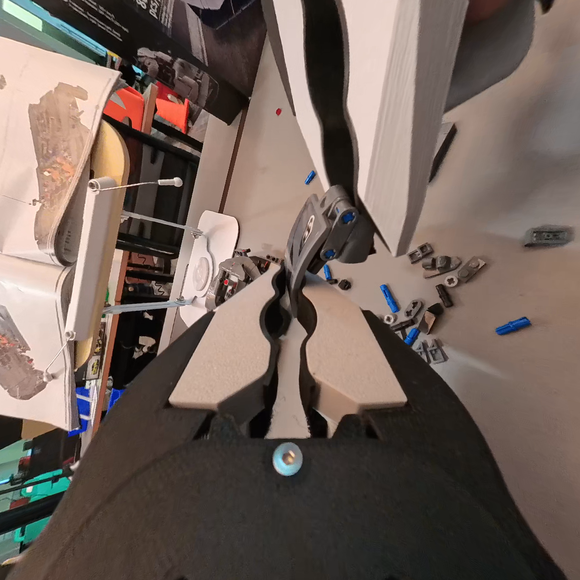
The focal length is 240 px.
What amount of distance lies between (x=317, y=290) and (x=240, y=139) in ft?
1.328

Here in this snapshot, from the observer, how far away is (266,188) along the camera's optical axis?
13.28 inches

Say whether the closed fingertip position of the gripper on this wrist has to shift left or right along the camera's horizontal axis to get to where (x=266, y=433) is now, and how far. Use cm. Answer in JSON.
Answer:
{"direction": "left", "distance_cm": 2.8}

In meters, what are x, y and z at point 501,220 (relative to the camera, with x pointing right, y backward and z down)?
(0.129, -0.149, -0.043)

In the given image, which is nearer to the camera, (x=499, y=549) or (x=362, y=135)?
(x=499, y=549)

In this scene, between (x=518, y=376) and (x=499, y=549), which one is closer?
(x=499, y=549)

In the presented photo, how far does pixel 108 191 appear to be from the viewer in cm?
28.7

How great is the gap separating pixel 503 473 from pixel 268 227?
30.3 centimetres

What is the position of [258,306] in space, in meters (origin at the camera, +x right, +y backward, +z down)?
(-0.013, -0.098, 0.006)

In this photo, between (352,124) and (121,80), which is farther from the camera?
(121,80)

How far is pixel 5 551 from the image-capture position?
219.4 cm

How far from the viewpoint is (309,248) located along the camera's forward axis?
0.310 ft

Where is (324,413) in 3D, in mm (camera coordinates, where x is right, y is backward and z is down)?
(10, -72, 36)

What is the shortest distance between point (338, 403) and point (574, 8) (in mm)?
246

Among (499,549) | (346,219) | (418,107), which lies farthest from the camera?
(346,219)

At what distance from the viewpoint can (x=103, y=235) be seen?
30.1 centimetres

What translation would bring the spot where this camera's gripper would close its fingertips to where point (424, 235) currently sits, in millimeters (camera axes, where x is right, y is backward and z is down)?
(100, -29, -25)

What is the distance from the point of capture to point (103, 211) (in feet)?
0.953

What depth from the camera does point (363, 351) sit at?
7.8 centimetres

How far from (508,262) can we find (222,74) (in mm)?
436

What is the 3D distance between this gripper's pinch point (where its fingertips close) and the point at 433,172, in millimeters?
131

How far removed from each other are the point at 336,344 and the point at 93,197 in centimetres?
33.5

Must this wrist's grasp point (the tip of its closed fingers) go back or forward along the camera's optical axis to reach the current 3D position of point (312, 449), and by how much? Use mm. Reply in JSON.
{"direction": "back", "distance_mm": 101}

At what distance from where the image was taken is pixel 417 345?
0.177m

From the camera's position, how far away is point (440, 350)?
0.535ft

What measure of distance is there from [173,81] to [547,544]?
1.913 feet

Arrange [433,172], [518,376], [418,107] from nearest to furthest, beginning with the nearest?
[418,107] < [518,376] < [433,172]
